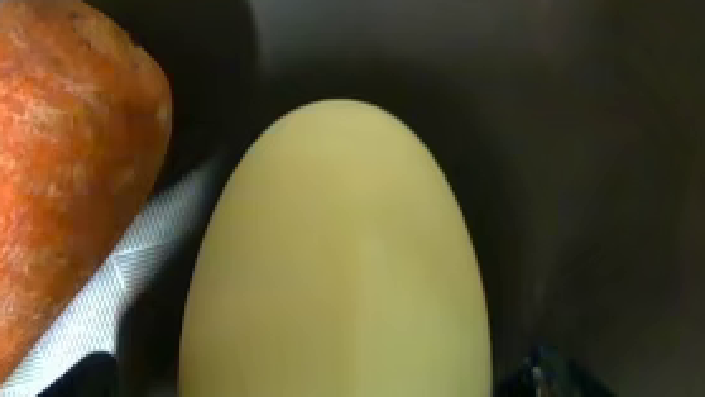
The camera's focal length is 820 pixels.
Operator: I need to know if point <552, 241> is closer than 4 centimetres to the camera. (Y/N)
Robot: N
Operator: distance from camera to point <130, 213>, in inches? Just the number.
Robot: 3.0
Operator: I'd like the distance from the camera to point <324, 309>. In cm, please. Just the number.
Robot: 8.8
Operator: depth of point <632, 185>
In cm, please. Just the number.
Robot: 9.3
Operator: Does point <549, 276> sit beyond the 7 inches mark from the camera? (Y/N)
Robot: N
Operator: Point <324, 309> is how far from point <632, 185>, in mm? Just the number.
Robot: 37
